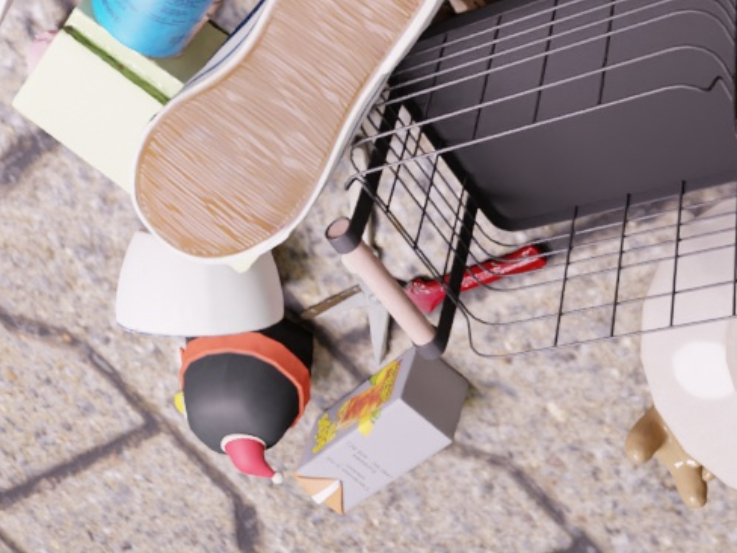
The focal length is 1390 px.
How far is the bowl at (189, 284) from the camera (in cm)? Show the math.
Opposite edges: (117, 280), (284, 307)
Real size ≈ 11.6 cm
Size in pixels = √((284 - 117)² + (307 - 280)²) = 169 px
Distance from the camera = focal length × real size / size in pixels = 1390 × 11.6 / 169 = 95.4 cm
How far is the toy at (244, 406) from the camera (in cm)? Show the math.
Opposite edges: (268, 327), (267, 479)
Real size ≈ 10.9 cm
Size in pixels = √((268 - 267)² + (479 - 327)²) = 152 px
Distance from the camera = focal length × real size / size in pixels = 1390 × 10.9 / 152 = 99.7 cm
